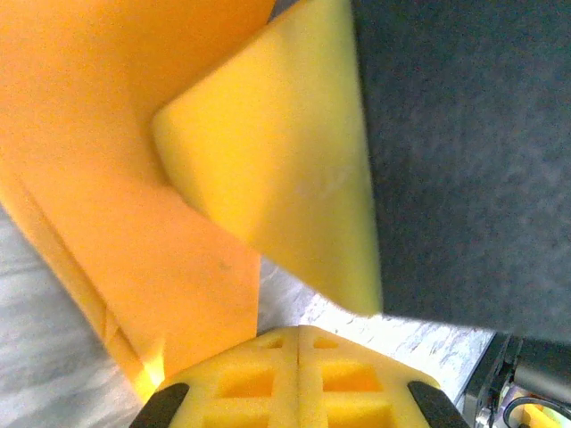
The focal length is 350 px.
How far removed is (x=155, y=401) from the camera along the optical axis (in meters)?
0.06

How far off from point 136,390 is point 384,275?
54mm

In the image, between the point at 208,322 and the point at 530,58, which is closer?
the point at 530,58

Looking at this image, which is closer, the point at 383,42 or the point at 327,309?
the point at 383,42

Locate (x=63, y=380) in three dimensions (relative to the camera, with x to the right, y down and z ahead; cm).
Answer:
(-3.7, 2.7, 5.6)

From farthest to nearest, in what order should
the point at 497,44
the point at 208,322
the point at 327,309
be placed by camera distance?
the point at 327,309 > the point at 208,322 > the point at 497,44

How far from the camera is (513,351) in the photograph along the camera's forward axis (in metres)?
0.31

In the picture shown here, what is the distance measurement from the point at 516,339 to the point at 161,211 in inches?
14.31

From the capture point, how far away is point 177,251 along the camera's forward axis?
0.214ft

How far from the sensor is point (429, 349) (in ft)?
0.61

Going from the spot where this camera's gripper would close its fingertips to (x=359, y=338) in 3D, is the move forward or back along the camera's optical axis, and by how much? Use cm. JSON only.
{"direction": "forward", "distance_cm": 3.3}

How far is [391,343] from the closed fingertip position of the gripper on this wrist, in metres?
0.07

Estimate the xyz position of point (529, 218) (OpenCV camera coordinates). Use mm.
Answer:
(23, 0, 33)

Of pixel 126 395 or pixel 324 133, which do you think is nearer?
pixel 324 133

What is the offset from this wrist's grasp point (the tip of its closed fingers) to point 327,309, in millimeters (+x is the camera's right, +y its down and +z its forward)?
(10, -6, 15)

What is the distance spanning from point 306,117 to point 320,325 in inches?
3.40

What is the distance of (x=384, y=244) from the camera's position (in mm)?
37

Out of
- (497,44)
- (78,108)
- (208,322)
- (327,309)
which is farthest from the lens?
(327,309)

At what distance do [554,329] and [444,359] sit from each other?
0.662ft

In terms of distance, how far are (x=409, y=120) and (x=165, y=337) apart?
0.06 metres

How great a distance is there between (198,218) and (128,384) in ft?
0.11

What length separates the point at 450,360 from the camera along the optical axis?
0.726 ft

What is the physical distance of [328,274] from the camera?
41 millimetres

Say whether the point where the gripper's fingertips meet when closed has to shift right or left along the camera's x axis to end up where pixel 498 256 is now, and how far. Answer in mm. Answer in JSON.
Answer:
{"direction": "right", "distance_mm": 20}

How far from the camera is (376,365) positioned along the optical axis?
6.9 cm

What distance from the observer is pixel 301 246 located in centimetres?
4.2

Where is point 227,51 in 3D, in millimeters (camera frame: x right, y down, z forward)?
(-11, -30, 64)
